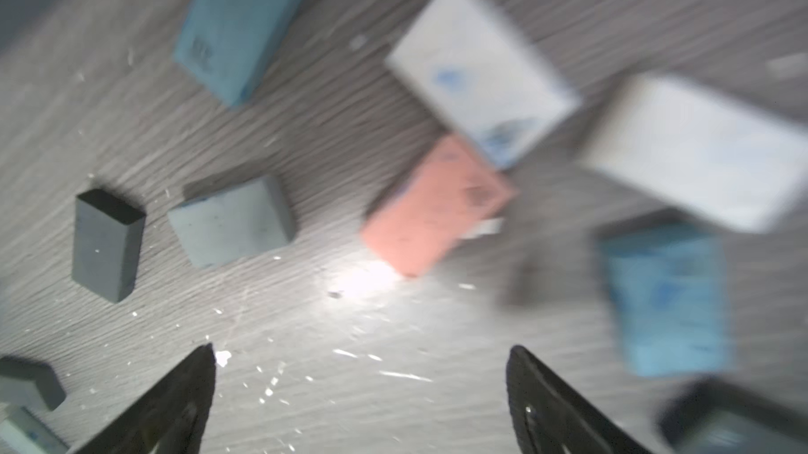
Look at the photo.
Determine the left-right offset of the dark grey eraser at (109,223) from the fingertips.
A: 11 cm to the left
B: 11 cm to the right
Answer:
A
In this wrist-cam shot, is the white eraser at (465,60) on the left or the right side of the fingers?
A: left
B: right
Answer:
B
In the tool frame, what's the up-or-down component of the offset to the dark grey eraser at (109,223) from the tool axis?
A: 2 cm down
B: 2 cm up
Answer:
B
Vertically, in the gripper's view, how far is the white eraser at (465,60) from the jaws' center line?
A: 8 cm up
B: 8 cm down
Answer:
A
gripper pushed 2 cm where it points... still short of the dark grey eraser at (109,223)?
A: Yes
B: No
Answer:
A
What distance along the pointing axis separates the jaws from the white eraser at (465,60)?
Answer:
2 cm.
